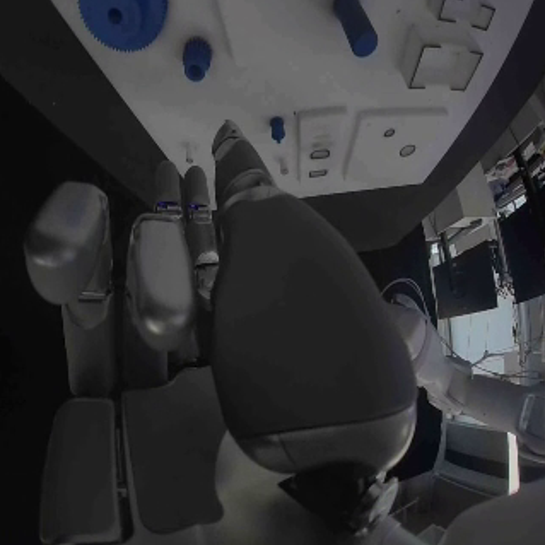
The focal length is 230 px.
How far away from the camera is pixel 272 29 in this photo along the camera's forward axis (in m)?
0.117

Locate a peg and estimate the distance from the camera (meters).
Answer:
(354, 23), 0.093 meters

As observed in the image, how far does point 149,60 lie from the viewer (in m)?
0.130

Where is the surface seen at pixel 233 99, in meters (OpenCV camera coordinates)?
(-0.034, -0.128, 0.183)

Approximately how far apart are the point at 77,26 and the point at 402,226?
67.5 centimetres

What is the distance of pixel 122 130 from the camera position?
0.632 feet

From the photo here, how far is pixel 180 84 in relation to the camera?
0.157 metres

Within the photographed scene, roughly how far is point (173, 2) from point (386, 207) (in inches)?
18.19

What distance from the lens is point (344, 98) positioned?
0.191m

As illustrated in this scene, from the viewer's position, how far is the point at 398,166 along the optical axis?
292 mm

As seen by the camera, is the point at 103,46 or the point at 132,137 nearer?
the point at 103,46

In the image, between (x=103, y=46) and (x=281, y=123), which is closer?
(x=103, y=46)

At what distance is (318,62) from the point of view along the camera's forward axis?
6.11 inches

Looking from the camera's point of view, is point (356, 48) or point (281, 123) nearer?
point (356, 48)

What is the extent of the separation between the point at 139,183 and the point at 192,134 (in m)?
0.134

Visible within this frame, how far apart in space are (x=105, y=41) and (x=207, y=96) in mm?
99

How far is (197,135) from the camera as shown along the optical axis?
21.9cm

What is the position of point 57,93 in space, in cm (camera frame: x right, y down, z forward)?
(-20.7, -13.4, 12.5)
